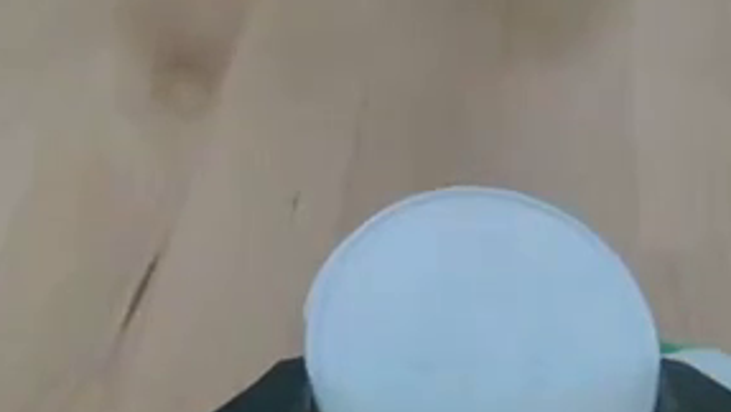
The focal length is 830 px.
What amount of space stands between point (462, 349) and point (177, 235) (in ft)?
0.534

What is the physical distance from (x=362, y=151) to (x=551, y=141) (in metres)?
0.064

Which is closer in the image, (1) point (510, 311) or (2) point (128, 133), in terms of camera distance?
(1) point (510, 311)

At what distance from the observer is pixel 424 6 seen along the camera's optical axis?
0.317 meters

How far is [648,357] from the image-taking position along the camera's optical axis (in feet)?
0.335

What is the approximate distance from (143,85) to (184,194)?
50 millimetres

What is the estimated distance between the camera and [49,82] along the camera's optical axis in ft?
0.936

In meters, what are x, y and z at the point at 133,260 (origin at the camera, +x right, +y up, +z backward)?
(-0.068, -0.016, -0.244)

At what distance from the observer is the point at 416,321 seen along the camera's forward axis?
10.4cm

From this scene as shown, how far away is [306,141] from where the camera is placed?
0.899ft

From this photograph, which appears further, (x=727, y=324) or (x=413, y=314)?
(x=727, y=324)

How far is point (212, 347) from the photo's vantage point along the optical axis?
22.8 cm

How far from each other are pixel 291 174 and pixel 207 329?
6.0 centimetres

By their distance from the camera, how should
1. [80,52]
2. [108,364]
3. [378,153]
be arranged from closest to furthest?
1. [108,364]
2. [378,153]
3. [80,52]

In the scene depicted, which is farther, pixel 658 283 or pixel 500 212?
pixel 658 283

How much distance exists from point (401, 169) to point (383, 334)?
0.550 ft

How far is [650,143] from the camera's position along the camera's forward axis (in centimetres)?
28.0

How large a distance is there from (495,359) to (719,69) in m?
0.241

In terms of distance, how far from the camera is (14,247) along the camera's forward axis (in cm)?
24.5

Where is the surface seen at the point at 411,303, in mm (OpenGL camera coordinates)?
(6, -13, -105)

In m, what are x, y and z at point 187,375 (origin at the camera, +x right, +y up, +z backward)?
(-0.048, -0.046, -0.222)

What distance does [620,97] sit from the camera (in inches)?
11.51

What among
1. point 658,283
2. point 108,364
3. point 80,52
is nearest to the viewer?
point 108,364
